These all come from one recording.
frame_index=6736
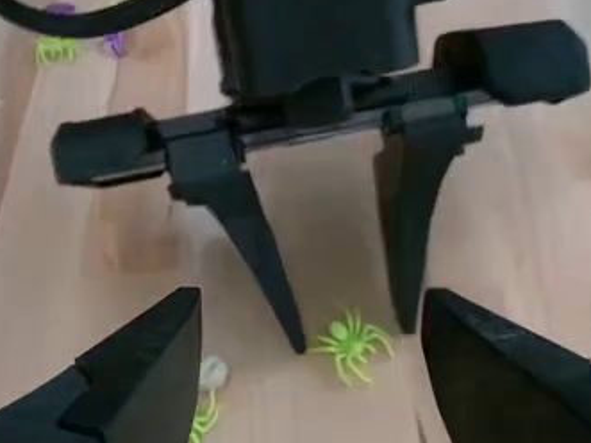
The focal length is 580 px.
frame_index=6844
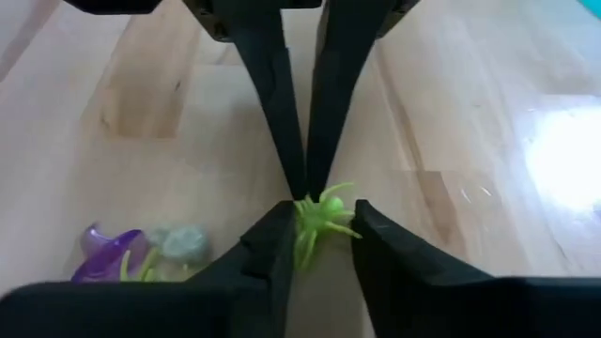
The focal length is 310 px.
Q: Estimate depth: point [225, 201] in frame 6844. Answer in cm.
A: Around 9 cm.
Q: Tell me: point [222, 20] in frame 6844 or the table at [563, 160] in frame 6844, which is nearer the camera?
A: Point [222, 20] in frame 6844 is closest.
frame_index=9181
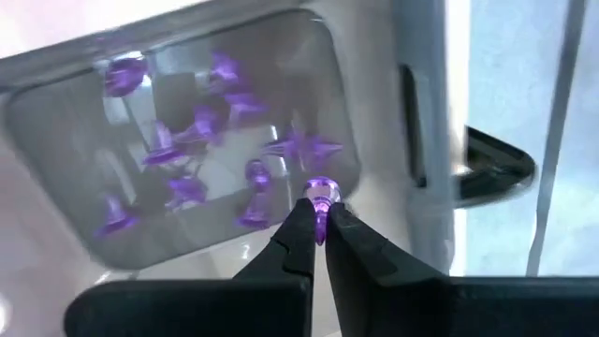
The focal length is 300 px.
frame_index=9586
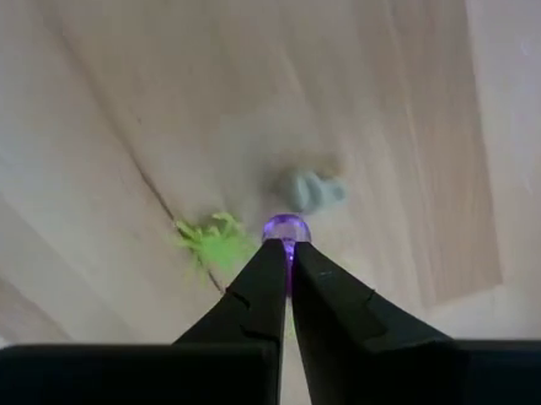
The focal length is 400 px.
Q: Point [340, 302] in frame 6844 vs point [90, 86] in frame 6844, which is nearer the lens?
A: Point [340, 302] in frame 6844 is closer to the camera.
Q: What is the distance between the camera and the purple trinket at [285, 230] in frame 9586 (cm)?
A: It's 12 cm away.
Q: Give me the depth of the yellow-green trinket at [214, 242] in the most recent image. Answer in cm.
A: I'd say 13 cm.
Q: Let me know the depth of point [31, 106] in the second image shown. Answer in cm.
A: Somewhere near 11 cm.
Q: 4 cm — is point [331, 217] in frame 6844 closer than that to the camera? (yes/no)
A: No
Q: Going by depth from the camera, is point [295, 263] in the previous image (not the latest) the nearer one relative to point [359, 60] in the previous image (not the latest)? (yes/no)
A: Yes
